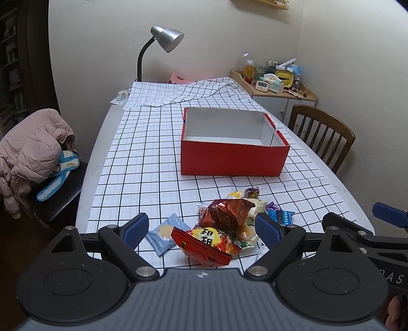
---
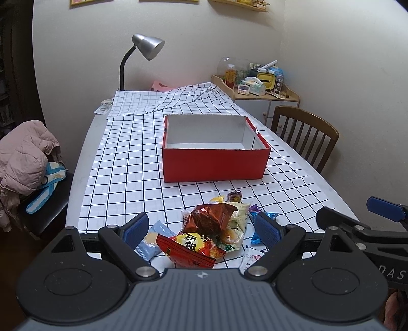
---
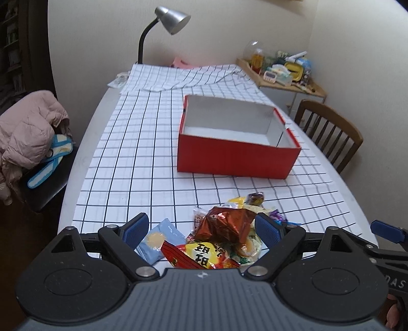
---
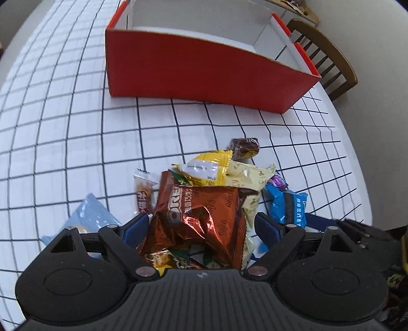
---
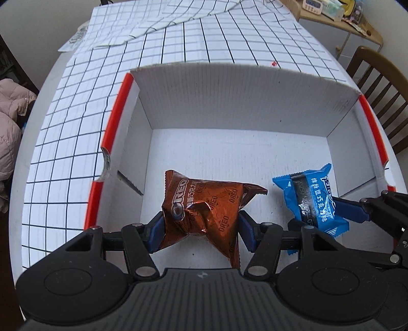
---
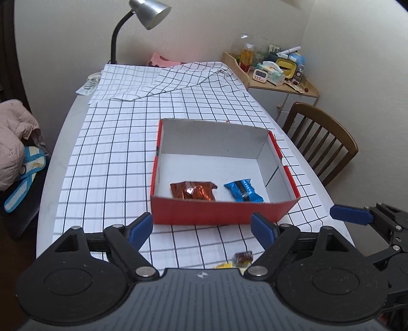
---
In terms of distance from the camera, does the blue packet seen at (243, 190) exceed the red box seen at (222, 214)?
yes

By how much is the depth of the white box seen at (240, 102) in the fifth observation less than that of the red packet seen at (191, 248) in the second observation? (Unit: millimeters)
78

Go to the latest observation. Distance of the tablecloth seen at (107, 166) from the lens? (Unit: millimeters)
447

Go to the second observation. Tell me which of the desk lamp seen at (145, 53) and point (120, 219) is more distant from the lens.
desk lamp seen at (145, 53)

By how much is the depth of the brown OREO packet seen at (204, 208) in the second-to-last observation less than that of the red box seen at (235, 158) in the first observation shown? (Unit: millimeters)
344

